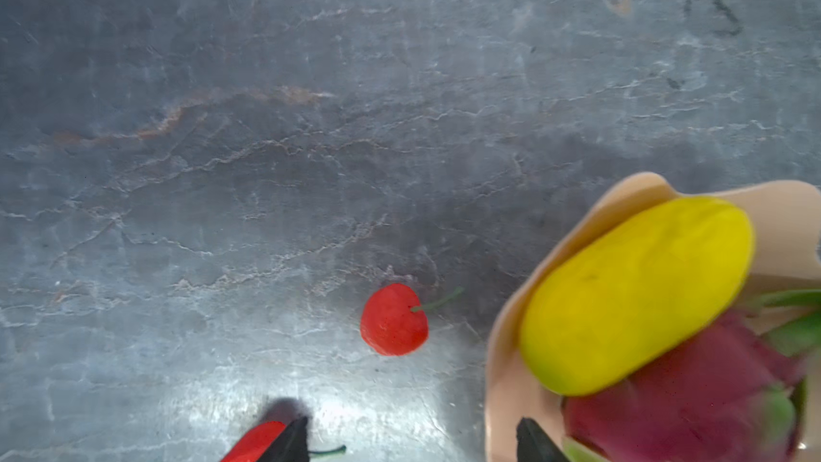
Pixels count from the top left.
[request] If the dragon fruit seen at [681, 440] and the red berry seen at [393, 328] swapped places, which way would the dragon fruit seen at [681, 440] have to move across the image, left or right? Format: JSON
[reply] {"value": "left"}
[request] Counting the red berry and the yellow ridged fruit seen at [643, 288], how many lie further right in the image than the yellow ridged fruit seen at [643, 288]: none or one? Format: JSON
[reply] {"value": "none"}
